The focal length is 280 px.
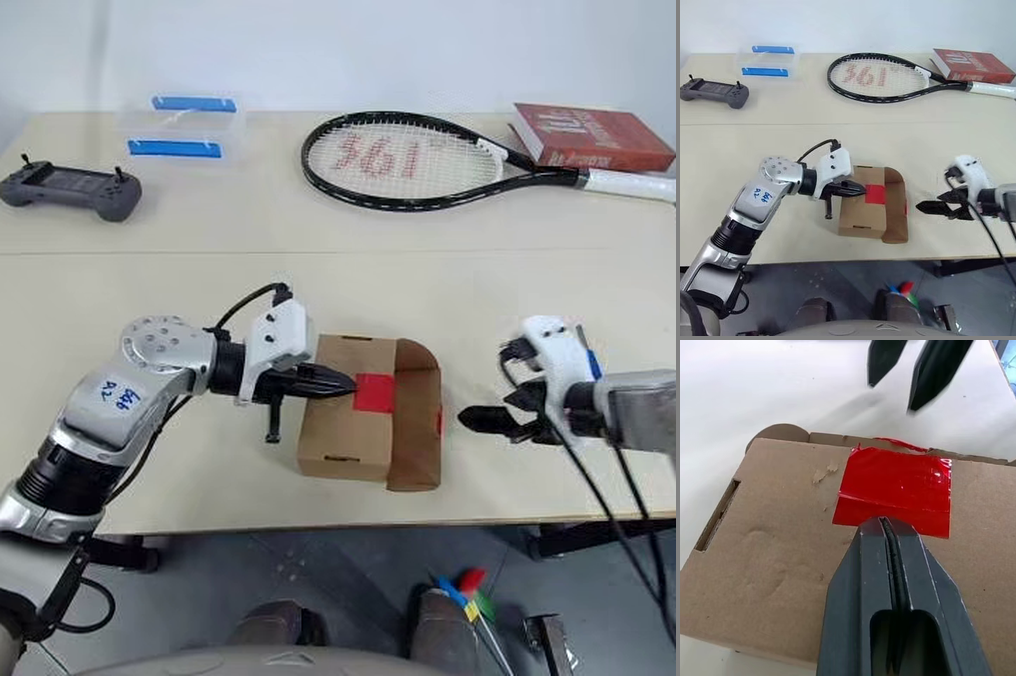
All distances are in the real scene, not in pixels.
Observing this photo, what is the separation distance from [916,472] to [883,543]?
0.06m

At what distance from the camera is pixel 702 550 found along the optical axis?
10.7 centimetres

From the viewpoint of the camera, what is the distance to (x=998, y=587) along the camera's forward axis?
0.09 metres

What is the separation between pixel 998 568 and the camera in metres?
0.09

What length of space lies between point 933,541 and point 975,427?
0.16 metres

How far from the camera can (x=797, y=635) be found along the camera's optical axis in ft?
0.28

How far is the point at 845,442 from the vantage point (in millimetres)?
143

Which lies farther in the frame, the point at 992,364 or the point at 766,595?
the point at 992,364

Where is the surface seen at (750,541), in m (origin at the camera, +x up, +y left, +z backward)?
(-0.013, 0.036, -0.105)

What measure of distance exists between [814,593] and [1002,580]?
2.54 inches

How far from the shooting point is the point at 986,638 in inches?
3.22

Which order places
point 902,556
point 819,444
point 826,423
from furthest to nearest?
point 826,423
point 819,444
point 902,556

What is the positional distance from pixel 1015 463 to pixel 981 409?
0.444 ft

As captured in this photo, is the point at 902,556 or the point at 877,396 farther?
the point at 877,396

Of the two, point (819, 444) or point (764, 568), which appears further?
point (819, 444)

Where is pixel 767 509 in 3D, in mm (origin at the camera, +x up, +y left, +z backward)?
(-1, 32, -113)

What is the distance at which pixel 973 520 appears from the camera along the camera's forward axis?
0.10m

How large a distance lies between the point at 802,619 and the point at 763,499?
52mm

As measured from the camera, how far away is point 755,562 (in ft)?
0.33

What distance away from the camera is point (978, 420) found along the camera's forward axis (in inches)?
8.98

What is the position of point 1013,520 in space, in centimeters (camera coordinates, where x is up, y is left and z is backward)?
(-0.5, -6.3, -10.2)

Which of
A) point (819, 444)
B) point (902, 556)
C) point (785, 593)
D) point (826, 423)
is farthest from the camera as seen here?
point (826, 423)

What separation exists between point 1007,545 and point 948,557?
2.3 cm
